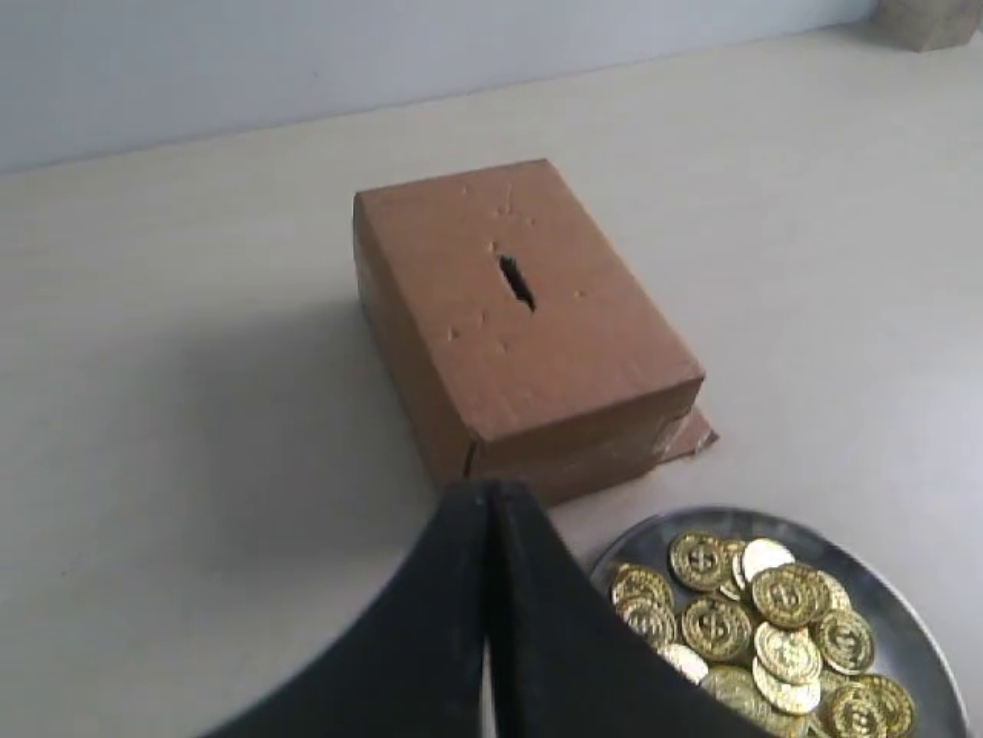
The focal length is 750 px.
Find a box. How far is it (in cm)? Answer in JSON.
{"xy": [541, 369], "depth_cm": 38.3}
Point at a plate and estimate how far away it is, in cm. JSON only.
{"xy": [910, 657], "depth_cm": 40.4}
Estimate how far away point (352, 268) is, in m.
0.564
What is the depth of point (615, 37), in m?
0.751
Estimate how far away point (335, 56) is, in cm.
64.0
